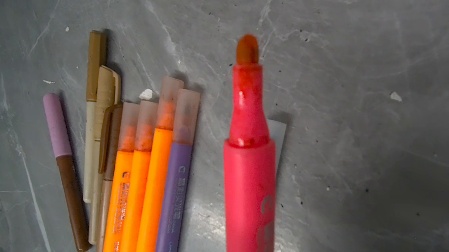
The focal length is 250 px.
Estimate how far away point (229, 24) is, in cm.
18.0
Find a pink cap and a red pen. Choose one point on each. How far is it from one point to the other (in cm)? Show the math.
Pink cap: pixel (51, 101), depth ≈ 23.2 cm
Red pen: pixel (248, 146), depth ≈ 6.4 cm
Offset in the image plane ≈ 18.4 cm
Depth offset = 23.2 − 6.4 = 16.8 cm
Straight-line distance = √(offset in the image plane² + depth offset²) = √(18.4² + 16.8²) = 24.9 cm
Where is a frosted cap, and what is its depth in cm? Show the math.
Location: (187, 98)
Edge pixels: (181, 143), (189, 90)
Apparent span = √((189 − 181)² + (143 − 90)²) = 54 px
True span ≈ 3.5 cm
Distance from the camera = focal length × true span / apparent span = 250 × 3.5 / 54 = 16.2 cm
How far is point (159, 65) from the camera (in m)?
0.201
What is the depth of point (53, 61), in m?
0.250
